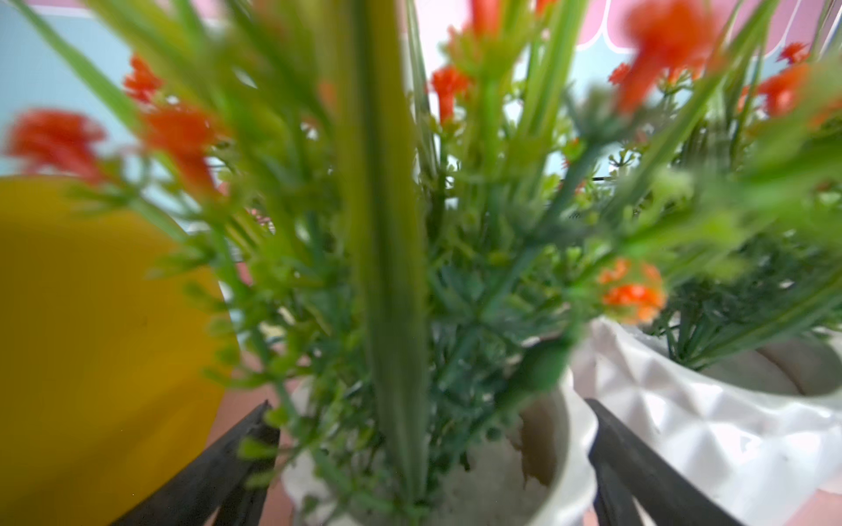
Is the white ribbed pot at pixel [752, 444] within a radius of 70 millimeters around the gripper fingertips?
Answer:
no
